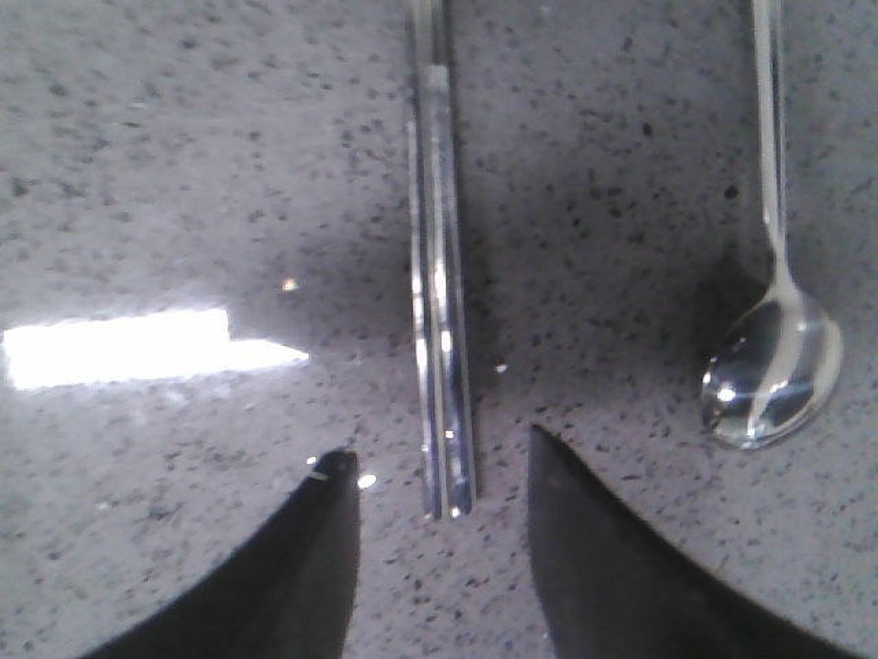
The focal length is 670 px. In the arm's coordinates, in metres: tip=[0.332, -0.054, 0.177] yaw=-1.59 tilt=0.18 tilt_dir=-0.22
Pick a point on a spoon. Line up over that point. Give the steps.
Spoon: pixel (771, 360)
Spot straight below the gripper: (440, 394)
Offset right in the image ≈ 0.084 m
Offset up in the image ≈ 0.008 m
Image right, in the arm's axes = (cos(yaw), sin(yaw)) = (cos(-1.59), sin(-1.59)) = (-0.019, -1.000)
Image up, in the arm's axes = (-sin(yaw), cos(yaw)) = (1.000, -0.019)
Move = offset right × image right + offset up × image up = 0.084 × (-0.019, -1.000) + 0.008 × (1.000, -0.019) = (0.006, -0.084) m
Target = tip + move = (0.332, -0.054) + (0.006, -0.084) = (0.338, -0.138) m
Distance to move = √(0.006² + (-0.084)²) = 0.084 m
Lined up before moving (within 0.02 m)? 0.084 ≥ 0.02, so no
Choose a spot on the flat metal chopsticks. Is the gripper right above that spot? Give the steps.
Flat metal chopsticks: pixel (442, 288)
Spot straight below the gripper: (440, 394)
Offset right in the image ≈ 0.001 m
Offset up in the image ≈ 0.028 m
Image right, in the arm's axes = (cos(yaw), sin(yaw)) = (cos(-1.59), sin(-1.59)) = (-0.019, -1.000)
Image up, in the arm's axes = (-sin(yaw), cos(yaw)) = (1.000, -0.019)
Move = offset right × image right + offset up × image up = 0.001 × (-0.019, -1.000) + 0.028 × (1.000, -0.019) = (0.028, -0.002) m
Target = tip + move = (0.332, -0.054) + (0.028, -0.002) = (0.360, -0.056) m
Distance to move = √(0.028² + (-0.002)²) = 0.028 m
Lined up (within 0.02 m)? 0.028 ≥ 0.02, so no
